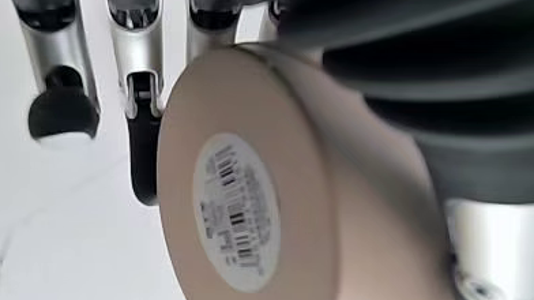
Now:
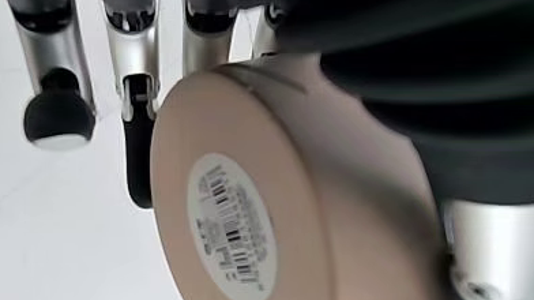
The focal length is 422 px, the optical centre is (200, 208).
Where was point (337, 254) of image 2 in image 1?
moved
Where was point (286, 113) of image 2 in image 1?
moved
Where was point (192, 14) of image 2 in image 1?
on the gripper
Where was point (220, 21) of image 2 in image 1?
on the gripper
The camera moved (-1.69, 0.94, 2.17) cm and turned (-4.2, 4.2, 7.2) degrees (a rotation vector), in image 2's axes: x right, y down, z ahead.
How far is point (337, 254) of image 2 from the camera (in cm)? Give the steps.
Match in image 1: it moved, so can't triangulate
Estimated depth ≈ 10.2 cm
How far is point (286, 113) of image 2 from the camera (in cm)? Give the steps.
Match in image 1: it moved, so can't triangulate
Estimated depth ≈ 10.6 cm
